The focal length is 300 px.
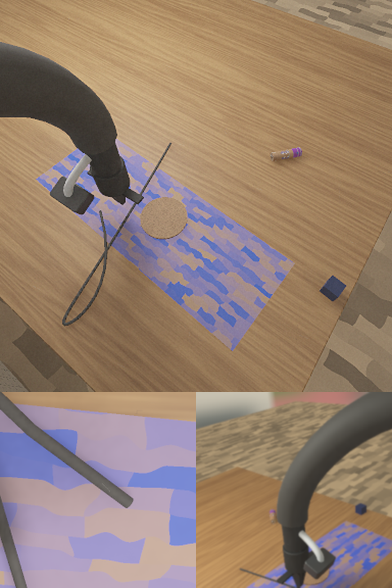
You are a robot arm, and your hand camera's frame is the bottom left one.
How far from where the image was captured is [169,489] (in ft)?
0.472

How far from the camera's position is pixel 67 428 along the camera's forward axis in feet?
0.432

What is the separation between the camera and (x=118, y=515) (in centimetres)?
14.5

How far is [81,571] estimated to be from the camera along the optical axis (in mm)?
150

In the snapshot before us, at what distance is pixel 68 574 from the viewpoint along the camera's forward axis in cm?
15.0

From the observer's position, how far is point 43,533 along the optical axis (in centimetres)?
14.3

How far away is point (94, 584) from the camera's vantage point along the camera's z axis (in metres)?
0.153

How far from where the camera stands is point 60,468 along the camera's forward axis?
136mm

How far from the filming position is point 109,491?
135 millimetres
